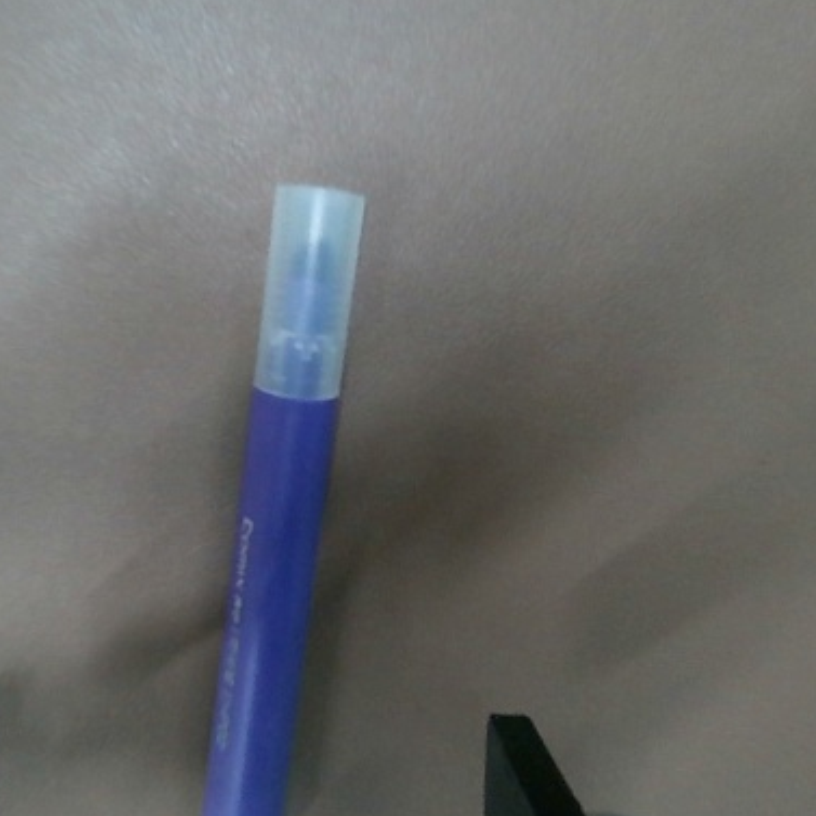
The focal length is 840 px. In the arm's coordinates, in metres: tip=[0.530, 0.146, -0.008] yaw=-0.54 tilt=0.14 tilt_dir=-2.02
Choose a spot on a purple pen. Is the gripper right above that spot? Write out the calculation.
Purple pen: pixel (314, 245)
Spot straight below the gripper: (241, 733)
Error right in the image: about 0.016 m
Error up in the image: about 0.094 m
Image right, in the arm's axes = (cos(yaw), sin(yaw)) = (cos(-0.54), sin(-0.54)) = (0.858, -0.514)
Image up, in the arm's axes = (-sin(yaw), cos(yaw)) = (0.514, 0.858)
Move = error right * image right + error up * image up = 0.016 * (0.858, -0.514) + 0.094 * (0.514, 0.858) = (0.062, 0.072) m
Target = tip + move = (0.530, 0.146) + (0.062, 0.072) = (0.592, 0.218) m
Length of the move = sqrt(0.062^2 + 0.072^2) = 0.095 m
Lined up (within 0.02 m)? 0.095 >= 0.02, so no
